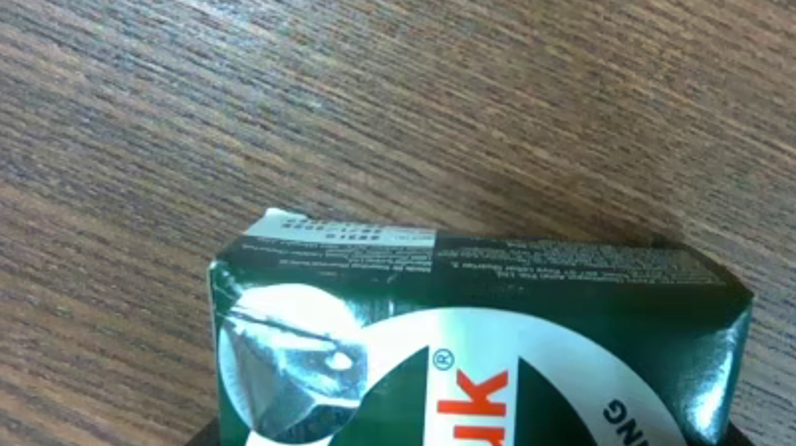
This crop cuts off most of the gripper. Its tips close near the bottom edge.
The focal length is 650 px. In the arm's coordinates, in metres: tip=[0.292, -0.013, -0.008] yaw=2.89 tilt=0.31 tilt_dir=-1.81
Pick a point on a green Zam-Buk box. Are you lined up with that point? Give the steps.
Green Zam-Buk box: pixel (477, 383)
Spot straight below the gripper: (465, 441)
Error right in the image ≈ 0.001 m
Error up in the image ≈ 0.019 m
Image right, in the arm's axes = (cos(yaw), sin(yaw)) = (cos(2.89), sin(2.89)) = (-0.969, 0.249)
Image up, in the arm's axes = (-sin(yaw), cos(yaw)) = (-0.249, -0.969)
Move = error right · image right + error up · image up = 0.001 · (-0.969, 0.249) + 0.019 · (-0.249, -0.969) = (-0.006, -0.018) m
New position = tip + move = (0.292, -0.013) + (-0.006, -0.018) = (0.286, -0.031) m
Length of the move = √((-0.006)² + (-0.018)²) = 0.019 m
Lined up (within 0.02 m)? 0.019 < 0.02, so yes
